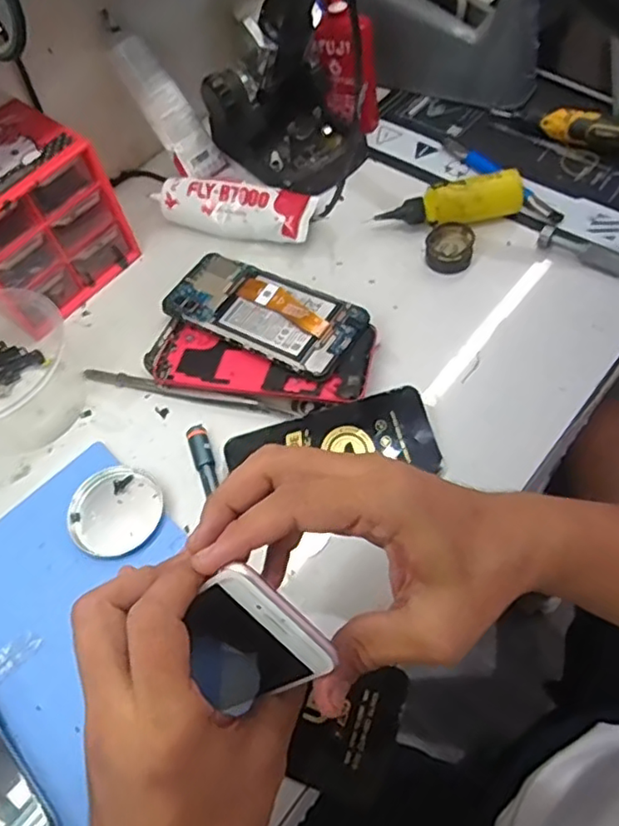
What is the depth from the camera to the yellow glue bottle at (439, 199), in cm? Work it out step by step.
Edge pixels: (374, 220), (523, 190)
Real span parallel to the image plane ≈ 12.9 cm
Apparent span = √((523 - 374)² + (220 - 190)²) = 152 px
Focal length ≈ 620 px
Distance = focal length × real span / apparent span = 620 × 12.9 / 152 = 52.6 cm
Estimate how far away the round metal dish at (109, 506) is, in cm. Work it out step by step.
Edge pixels: (67, 511), (164, 511)
Real span parallel to the image plane ≈ 6.7 cm
Apparent span = 164 - 67 = 97 px
Distance = focal length × real span / apparent span = 620 × 6.7 / 97 = 42.8 cm
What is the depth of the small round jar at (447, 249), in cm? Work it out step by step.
Edge pixels: (449, 223), (449, 275)
Real span parallel to the image plane ≈ 4.3 cm
Apparent span = 275 - 223 = 52 px
Distance = focal length × real span / apparent span = 620 × 4.3 / 52 = 51.3 cm
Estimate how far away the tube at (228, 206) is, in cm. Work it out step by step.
Edge pixels: (158, 197), (310, 222)
Real span parallel to the image plane ≈ 13.7 cm
Apparent span = √((310 - 158)² + (222 - 197)²) = 154 px
Distance = focal length × real span / apparent span = 620 × 13.7 / 154 = 55.2 cm
